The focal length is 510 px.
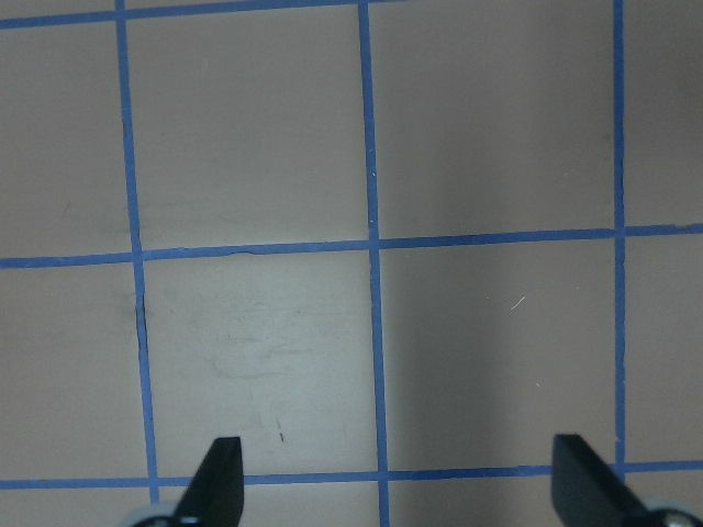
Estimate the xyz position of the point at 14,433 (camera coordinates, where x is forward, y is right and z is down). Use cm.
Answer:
(53.7, -36.3, 18.1)

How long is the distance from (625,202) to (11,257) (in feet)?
2.049

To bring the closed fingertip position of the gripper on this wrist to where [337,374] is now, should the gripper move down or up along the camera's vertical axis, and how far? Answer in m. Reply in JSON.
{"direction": "down", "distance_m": 0.057}

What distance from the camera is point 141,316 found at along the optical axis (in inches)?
20.62

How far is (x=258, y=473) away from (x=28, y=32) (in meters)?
0.508

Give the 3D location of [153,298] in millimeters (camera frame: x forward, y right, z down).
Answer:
(522, -209, 37)

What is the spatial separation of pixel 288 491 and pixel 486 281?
0.980ft

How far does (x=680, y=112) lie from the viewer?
491 mm

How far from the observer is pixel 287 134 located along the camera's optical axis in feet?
1.661

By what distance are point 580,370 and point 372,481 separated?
0.787ft

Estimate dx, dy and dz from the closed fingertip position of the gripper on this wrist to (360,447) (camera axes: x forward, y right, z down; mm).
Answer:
(364, -7, 132)

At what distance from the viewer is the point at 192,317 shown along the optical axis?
522 mm

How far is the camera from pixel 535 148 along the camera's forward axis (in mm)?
498

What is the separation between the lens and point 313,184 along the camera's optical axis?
0.509 m

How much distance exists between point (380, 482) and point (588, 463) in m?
0.439

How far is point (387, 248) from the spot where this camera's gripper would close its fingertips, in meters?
0.358

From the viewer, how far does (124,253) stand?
52.0cm

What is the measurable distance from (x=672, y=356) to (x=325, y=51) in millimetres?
460

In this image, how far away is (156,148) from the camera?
512 mm

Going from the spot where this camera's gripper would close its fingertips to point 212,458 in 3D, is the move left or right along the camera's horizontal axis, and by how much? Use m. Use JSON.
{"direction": "left", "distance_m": 0.049}

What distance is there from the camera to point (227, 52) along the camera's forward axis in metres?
0.503

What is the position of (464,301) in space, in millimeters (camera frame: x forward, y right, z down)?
(510, 108, 39)
